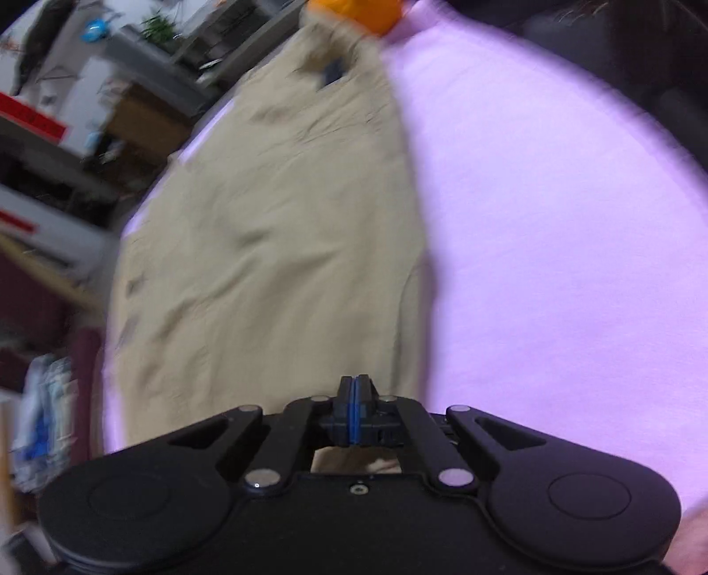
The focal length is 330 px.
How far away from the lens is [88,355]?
495mm

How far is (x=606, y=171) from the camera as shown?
131mm

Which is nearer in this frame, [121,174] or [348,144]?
[348,144]

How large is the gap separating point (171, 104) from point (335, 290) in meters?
2.46

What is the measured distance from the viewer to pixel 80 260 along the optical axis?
276.0cm

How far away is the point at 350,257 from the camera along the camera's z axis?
0.20 metres

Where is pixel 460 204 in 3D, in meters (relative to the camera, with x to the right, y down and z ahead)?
(0.058, -0.059, 0.179)

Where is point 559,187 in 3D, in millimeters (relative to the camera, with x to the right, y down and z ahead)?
(108, -65, 146)

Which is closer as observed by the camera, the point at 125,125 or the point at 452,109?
the point at 452,109

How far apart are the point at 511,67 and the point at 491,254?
162 mm

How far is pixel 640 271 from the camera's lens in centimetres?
11.2

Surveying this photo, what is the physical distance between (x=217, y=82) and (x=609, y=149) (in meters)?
2.38

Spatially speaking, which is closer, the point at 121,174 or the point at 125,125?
the point at 125,125

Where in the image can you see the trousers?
(265,247)

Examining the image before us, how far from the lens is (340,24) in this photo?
0.21m

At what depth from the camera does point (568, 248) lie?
13.7cm

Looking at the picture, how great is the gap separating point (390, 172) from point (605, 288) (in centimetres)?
15.2

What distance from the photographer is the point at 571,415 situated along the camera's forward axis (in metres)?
0.12
